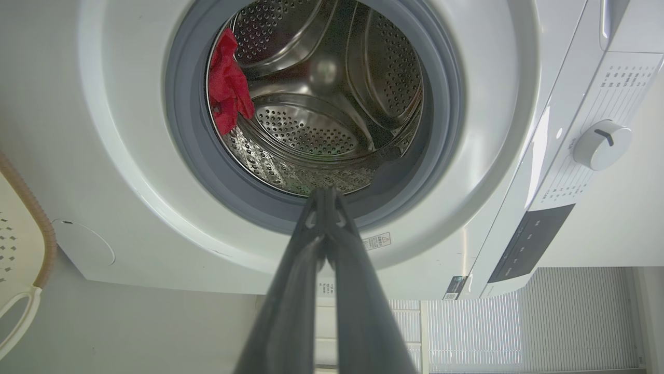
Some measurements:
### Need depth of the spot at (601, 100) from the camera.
26.1 cm

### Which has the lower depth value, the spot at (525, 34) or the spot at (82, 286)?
The spot at (525, 34)

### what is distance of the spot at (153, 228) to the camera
37.8 cm

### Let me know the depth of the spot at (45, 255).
30.6 cm

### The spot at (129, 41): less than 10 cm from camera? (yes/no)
No

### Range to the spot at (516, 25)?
22.8 cm

